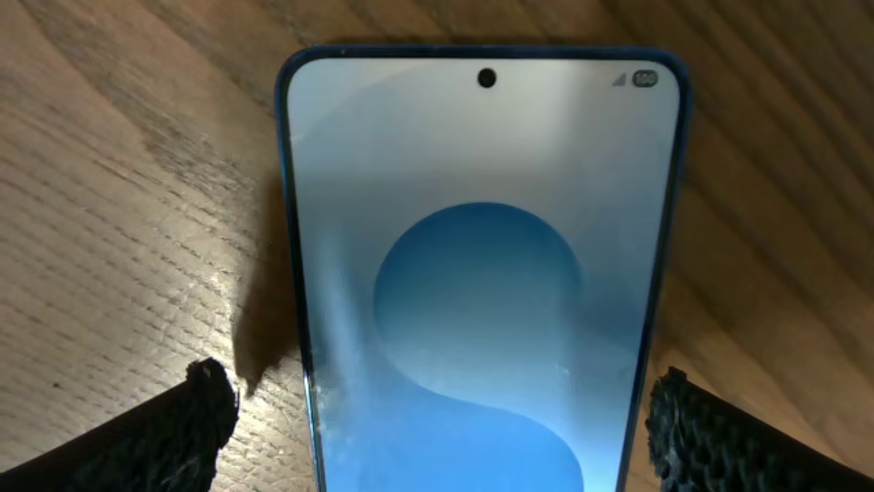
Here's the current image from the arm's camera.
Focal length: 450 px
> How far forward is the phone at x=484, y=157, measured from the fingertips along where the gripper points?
0.4 in
